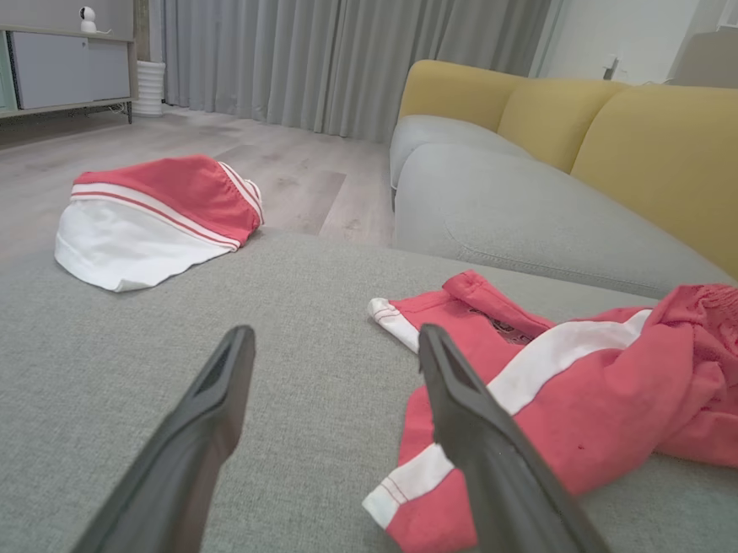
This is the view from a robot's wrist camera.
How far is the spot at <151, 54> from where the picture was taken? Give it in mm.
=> Approximately 3157 mm.
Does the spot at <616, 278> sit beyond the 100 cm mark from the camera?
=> no
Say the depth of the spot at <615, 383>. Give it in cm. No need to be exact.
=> 22 cm.
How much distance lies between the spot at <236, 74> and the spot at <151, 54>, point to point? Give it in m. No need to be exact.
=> Somewhere around 0.68 m.
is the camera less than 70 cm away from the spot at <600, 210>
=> no
